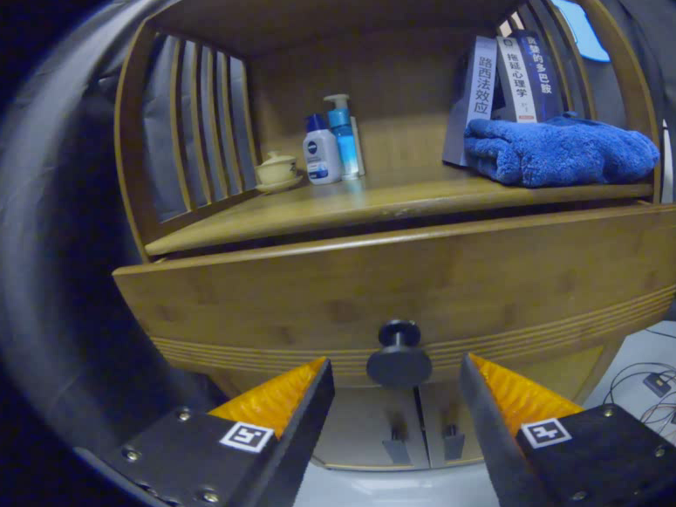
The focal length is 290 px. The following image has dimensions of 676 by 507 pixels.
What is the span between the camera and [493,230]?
0.498 feet

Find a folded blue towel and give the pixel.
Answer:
(558, 152)

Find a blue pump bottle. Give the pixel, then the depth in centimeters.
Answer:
[344,136], 44.7 centimeters

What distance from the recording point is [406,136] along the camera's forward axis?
0.489m

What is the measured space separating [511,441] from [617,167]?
0.241 metres

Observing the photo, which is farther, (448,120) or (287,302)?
(448,120)

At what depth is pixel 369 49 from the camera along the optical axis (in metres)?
0.423

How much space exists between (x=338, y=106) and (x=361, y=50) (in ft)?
0.543

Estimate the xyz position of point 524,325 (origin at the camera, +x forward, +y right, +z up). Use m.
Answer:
(0.172, 0.135, -0.063)

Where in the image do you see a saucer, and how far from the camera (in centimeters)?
(277, 187), 47.7 centimeters

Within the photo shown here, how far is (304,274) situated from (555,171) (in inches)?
7.85

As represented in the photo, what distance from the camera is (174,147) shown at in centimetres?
33.7

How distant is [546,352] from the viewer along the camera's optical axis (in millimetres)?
170

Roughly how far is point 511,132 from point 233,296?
0.857 feet

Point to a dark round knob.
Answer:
(399,359)

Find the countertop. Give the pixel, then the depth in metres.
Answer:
(359, 204), 0.223 metres

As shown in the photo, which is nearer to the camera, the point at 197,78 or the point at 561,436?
the point at 561,436

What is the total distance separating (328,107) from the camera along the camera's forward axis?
0.490 m

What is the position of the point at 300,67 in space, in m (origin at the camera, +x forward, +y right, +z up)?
(0.463, -0.104, 0.429)

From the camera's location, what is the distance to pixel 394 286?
0.581ft

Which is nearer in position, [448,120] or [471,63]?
[471,63]

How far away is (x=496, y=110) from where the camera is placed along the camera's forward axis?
337mm
